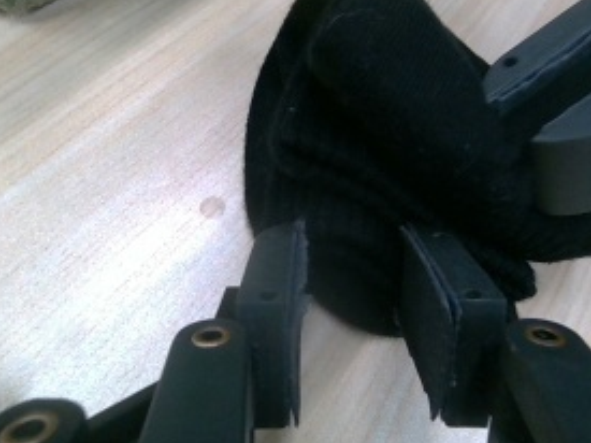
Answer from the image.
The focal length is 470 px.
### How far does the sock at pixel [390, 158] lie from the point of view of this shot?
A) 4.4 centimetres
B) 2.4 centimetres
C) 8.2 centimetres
C) 8.2 centimetres

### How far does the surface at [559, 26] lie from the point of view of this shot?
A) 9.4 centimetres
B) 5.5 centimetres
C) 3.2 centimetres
A) 9.4 centimetres

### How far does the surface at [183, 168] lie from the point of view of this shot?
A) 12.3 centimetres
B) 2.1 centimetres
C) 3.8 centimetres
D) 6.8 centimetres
A) 12.3 centimetres

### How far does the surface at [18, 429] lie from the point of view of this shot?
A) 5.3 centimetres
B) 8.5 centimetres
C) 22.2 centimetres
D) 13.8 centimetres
A) 5.3 centimetres

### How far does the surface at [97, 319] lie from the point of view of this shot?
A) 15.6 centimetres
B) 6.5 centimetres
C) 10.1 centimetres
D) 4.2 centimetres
C) 10.1 centimetres

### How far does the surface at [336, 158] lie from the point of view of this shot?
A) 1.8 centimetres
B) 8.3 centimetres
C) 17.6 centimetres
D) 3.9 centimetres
B) 8.3 centimetres

